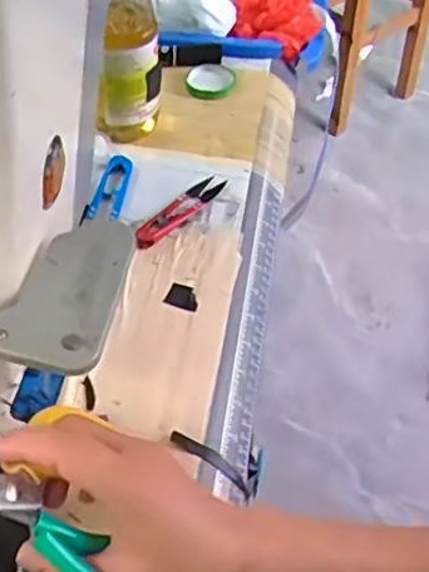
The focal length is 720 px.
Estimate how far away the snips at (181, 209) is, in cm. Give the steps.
Edges: (137, 247), (226, 180)
Real size ≈ 9.2 cm
Size in pixels = √((226 - 137)² + (247 - 180)²) = 111 px
Depth = focal length × real size / size in pixels = 720 × 9.2 / 111 = 59.7 cm
